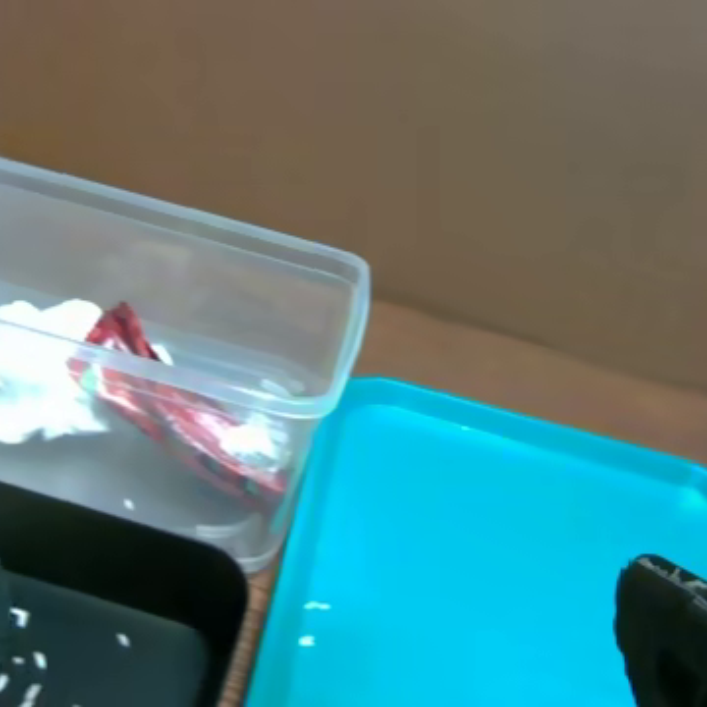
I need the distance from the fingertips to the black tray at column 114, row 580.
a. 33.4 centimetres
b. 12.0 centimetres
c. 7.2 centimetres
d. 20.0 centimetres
d.
